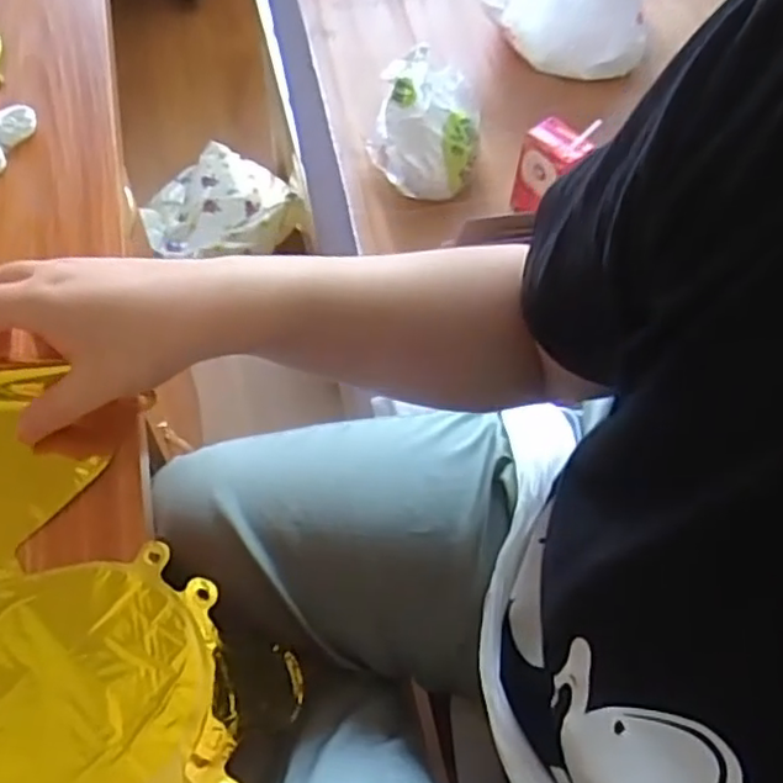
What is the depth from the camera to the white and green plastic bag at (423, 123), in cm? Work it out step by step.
Opposite edges: (422, 45), (423, 201)
Actual size parallel to the image plane ~ 18.4 cm
Apparent size = sqrt((423 - 422)**2 + (201 - 45)**2) = 156 px
Focal length ~ 780 px
Distance from the camera = focal length * actual size / apparent size = 780 * 18.4 / 156 = 92.0 cm
